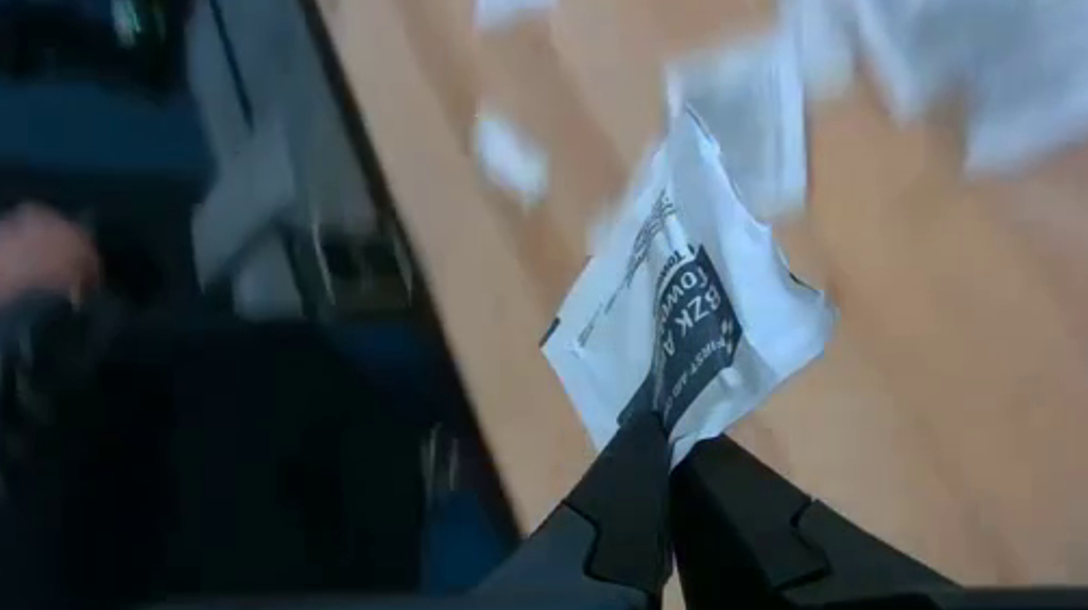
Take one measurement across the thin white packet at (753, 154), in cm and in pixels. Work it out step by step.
True size ≈ 6.0 cm
Endpoints: (721, 49), (772, 217)
Apparent size = √((772 - 721)² + (217 - 49)²) = 176 px
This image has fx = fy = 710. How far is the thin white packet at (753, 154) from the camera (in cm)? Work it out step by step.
Depth = focal length × true size / apparent size = 710 × 6.0 / 176 = 24.2 cm
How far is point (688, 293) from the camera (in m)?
0.10
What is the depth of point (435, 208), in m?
0.36
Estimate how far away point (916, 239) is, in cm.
19.9
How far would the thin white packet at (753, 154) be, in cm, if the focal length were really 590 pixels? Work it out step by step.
Depth = focal length × true size / apparent size = 590 × 6.0 / 176 = 20.1 cm
